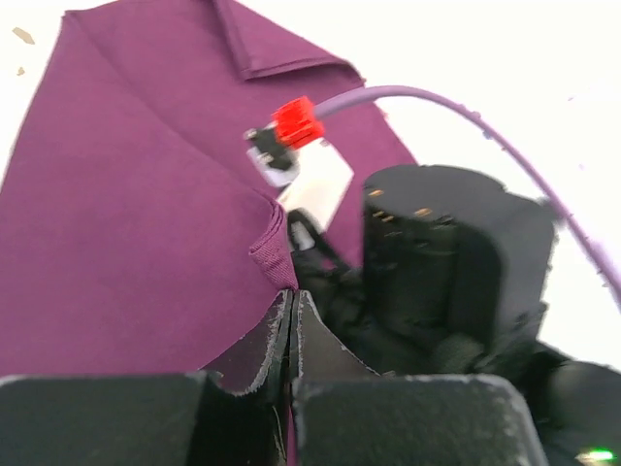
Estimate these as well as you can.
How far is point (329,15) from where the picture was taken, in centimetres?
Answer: 45.3 centimetres.
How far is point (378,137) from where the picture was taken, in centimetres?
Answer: 42.7 centimetres.
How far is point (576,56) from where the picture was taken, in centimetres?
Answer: 52.9 centimetres.
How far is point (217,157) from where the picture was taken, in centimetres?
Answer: 33.8 centimetres.
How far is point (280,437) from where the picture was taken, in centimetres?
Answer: 6.9 centimetres.
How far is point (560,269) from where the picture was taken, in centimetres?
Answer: 50.9 centimetres.
